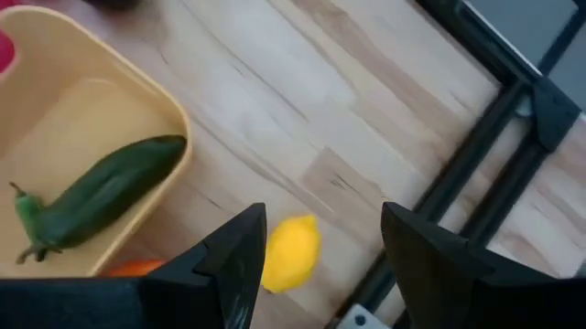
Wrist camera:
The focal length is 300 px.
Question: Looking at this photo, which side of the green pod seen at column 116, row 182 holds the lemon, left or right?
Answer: right

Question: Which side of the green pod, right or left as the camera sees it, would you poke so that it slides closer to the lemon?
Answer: left

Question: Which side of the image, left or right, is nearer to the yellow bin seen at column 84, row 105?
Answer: left

